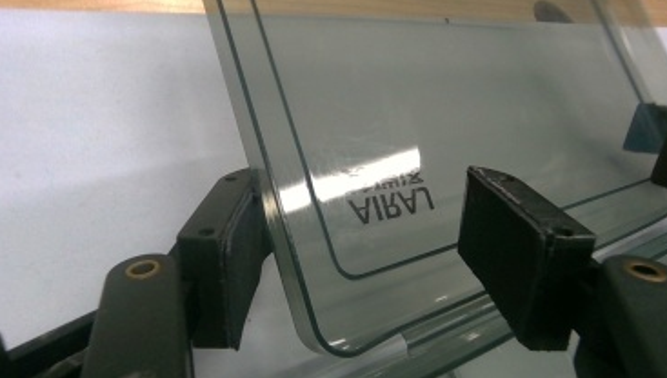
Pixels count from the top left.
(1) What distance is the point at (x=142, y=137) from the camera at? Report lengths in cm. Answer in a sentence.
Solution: The point at (x=142, y=137) sits about 11.3 cm away.
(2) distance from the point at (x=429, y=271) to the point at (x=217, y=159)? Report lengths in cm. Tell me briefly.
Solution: About 7.2 cm.
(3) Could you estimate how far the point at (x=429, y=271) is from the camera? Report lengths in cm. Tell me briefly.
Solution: 11.6 cm.
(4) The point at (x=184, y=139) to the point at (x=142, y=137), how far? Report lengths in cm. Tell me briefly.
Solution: Looks like 1.2 cm.
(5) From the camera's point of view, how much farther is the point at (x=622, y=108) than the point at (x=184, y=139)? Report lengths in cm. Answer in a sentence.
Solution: The gap is 11.9 cm.
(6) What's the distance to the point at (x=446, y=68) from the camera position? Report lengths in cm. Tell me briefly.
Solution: Approximately 18.1 cm.
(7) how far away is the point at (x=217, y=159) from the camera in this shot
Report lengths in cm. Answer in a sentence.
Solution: The point at (x=217, y=159) sits about 12.0 cm away.
